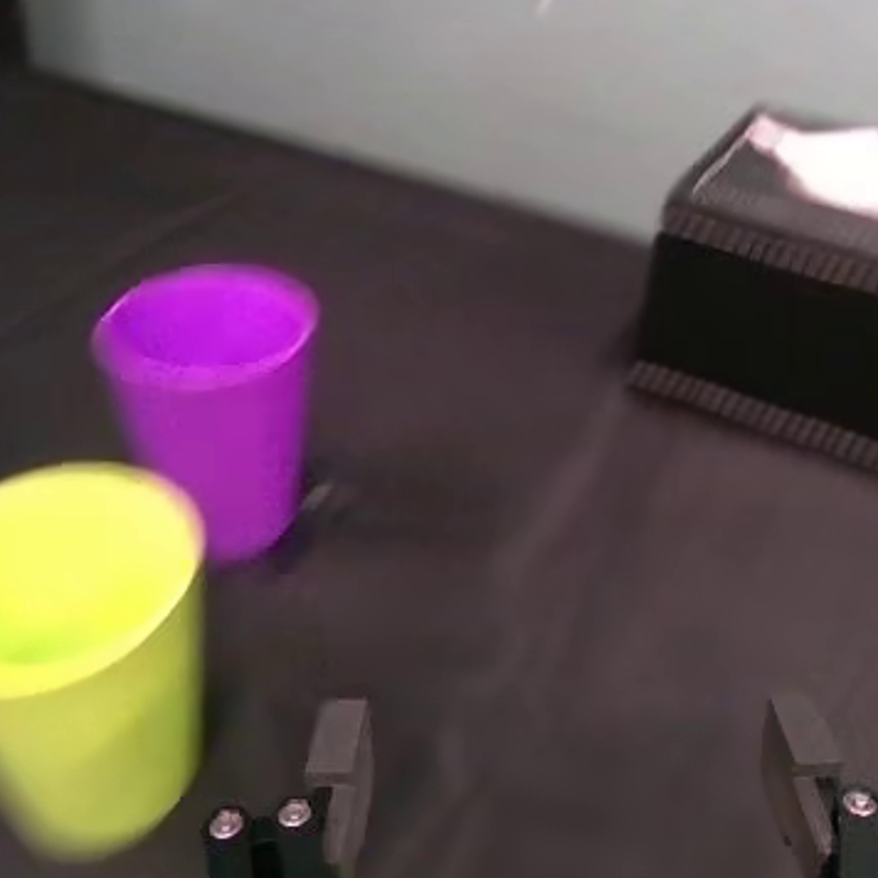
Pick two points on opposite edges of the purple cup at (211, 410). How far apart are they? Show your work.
Physical size ≈ 5.8 cm
Endpoints: (115, 401), (307, 420)
Size in the image = √((307 - 115)² + (420 - 401)²) = 193 px
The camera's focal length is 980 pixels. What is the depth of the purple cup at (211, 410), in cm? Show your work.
Depth = focal length × physical size / size in the image = 980 × 5.8 / 193 = 29.5 cm
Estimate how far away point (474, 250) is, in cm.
52.5
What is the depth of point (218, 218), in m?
0.529
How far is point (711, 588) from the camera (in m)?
0.343
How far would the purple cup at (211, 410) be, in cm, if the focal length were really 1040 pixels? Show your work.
Depth = focal length × physical size / size in the image = 1040 × 5.8 / 193 = 31.3 cm
